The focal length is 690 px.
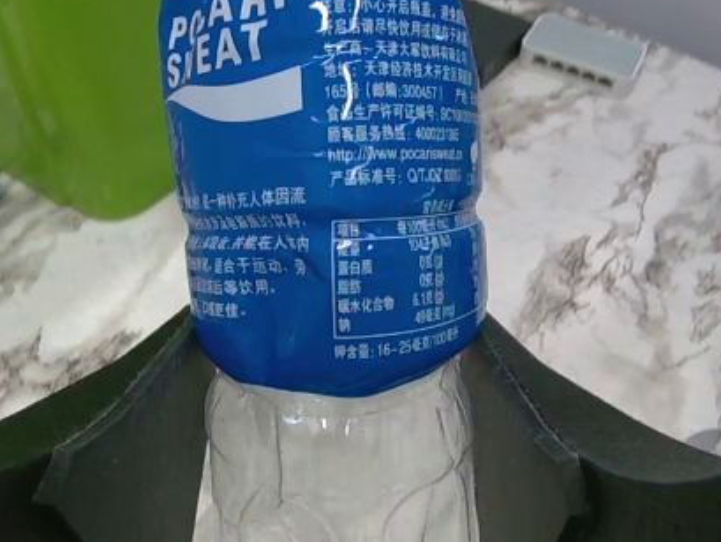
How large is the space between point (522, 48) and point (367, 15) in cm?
56.4

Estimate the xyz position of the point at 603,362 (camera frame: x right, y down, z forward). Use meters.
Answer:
(0.147, 0.055, 0.418)

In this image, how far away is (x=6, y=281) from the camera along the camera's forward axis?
43.0cm

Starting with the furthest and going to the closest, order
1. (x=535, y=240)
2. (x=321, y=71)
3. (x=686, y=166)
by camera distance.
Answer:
(x=686, y=166)
(x=535, y=240)
(x=321, y=71)

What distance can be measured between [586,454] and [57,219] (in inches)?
18.08

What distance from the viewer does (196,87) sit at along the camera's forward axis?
0.11m

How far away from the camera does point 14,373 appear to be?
15.35 inches

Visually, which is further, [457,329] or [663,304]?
[663,304]

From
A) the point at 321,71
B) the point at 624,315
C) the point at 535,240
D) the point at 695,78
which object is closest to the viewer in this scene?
the point at 321,71

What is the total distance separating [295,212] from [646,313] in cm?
39.6

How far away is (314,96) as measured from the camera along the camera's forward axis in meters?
0.10

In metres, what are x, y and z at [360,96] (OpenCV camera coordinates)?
(0.000, -0.025, 0.099)

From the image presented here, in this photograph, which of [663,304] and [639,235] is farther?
[639,235]

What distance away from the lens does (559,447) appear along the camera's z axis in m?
0.08

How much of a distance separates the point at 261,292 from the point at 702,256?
45.2 cm

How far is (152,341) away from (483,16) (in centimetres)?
58.4

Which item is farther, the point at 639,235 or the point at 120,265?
the point at 639,235

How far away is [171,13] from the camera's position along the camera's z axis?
11.4 centimetres

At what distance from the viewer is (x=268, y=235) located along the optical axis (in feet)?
0.35

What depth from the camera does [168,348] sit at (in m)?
0.12

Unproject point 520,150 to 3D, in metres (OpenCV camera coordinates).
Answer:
(0.128, -0.096, 0.544)

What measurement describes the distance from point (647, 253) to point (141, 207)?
35.2 cm

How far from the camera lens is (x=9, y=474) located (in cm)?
6.4
